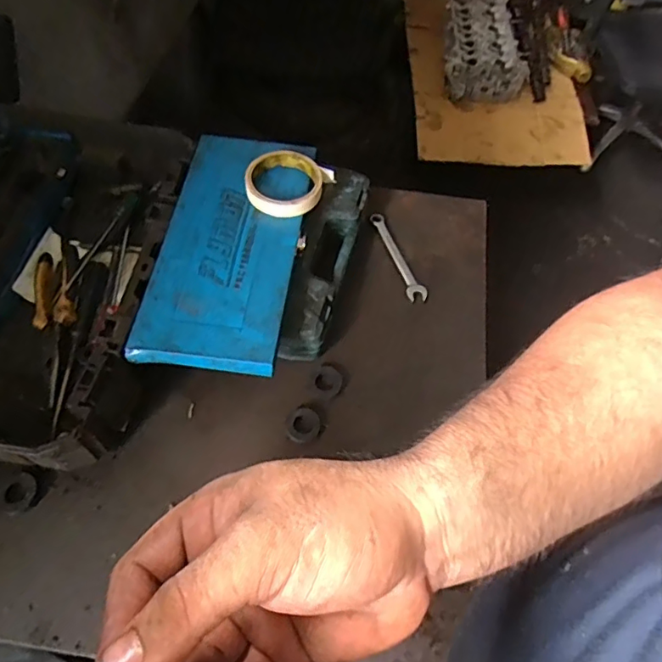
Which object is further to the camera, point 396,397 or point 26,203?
point 26,203

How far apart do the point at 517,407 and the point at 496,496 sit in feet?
0.144

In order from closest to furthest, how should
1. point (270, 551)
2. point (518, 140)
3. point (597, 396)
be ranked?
point (270, 551) → point (597, 396) → point (518, 140)

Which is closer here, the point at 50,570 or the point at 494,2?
the point at 50,570

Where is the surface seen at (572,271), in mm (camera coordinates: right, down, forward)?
(811, -201, 1778)

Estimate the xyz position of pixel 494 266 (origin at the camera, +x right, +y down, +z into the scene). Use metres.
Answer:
(0.546, -0.217, 1.769)

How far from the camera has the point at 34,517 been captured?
0.514 meters

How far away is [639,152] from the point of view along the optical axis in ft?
5.928

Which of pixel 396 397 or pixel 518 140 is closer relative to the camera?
pixel 396 397

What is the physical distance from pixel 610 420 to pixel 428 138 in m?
1.431

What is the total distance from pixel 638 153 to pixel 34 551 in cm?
203.3

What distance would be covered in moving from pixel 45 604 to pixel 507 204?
1717mm

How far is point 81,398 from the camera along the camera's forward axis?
49.8cm

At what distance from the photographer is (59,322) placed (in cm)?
58.9

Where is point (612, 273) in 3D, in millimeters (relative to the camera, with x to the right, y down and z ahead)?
(940, -191, 1769)

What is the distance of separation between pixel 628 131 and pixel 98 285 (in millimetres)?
1846

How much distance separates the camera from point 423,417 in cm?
59.5

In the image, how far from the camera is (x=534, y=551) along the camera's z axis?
22.8 centimetres

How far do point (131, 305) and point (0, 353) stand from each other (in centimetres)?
17.0

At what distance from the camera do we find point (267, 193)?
0.638m

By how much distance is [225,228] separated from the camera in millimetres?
601

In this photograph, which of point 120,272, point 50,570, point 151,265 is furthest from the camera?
point 120,272

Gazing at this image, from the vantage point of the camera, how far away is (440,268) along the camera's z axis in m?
0.694
